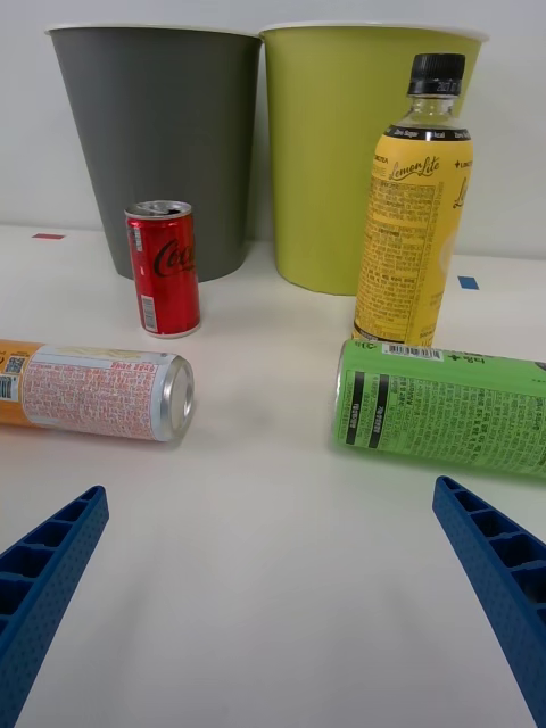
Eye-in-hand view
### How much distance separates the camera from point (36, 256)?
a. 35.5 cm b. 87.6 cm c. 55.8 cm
c.

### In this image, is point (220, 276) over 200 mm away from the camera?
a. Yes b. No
a.

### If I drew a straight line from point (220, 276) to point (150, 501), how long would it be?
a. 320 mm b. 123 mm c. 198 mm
a.

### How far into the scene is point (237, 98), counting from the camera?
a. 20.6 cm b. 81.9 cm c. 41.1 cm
c.

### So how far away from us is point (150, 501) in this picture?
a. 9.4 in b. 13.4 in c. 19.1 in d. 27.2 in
a.

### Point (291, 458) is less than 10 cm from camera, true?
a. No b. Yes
a.

